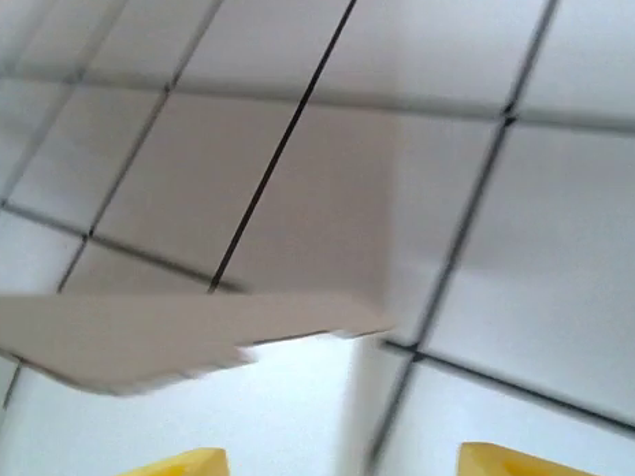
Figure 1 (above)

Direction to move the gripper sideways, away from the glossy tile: left.
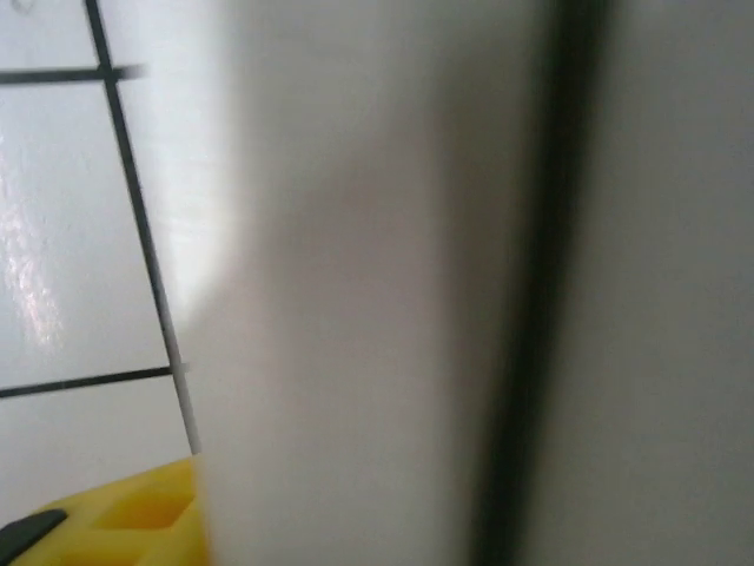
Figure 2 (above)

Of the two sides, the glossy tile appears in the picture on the left.
